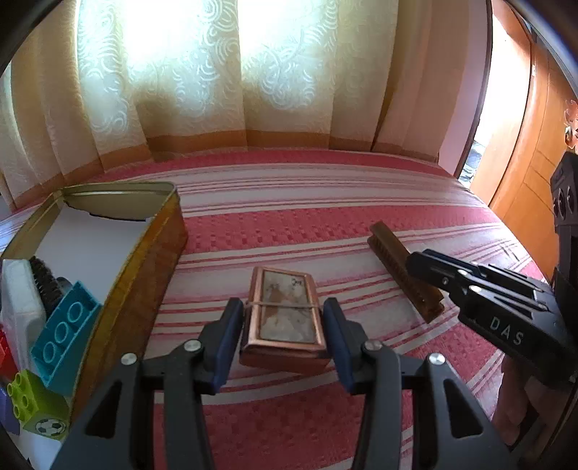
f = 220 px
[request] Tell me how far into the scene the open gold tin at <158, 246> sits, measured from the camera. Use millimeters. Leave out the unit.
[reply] 134
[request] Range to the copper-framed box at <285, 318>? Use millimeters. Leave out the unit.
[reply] 107
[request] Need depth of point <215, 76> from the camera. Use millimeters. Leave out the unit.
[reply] 227
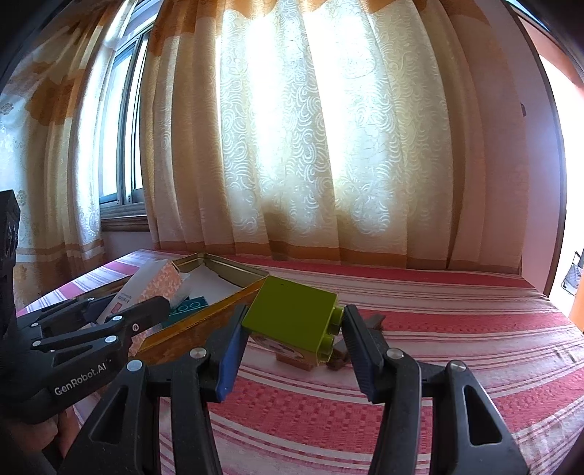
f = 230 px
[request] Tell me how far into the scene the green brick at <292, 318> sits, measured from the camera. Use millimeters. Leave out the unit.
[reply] 99
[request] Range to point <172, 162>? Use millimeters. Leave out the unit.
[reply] 495
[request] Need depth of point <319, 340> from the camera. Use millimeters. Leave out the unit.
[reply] 90
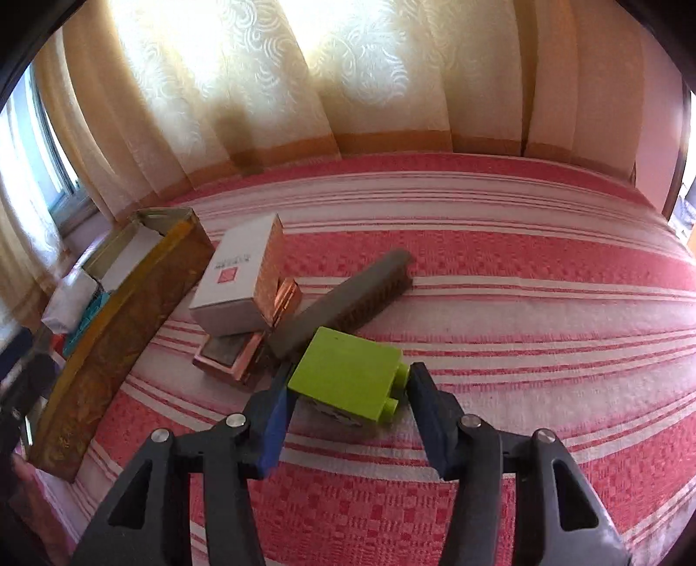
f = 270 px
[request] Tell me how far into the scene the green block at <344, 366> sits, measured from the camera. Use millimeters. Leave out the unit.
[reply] 104
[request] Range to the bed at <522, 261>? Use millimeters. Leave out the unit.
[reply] 161
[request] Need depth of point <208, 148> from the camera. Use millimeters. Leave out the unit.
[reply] 307
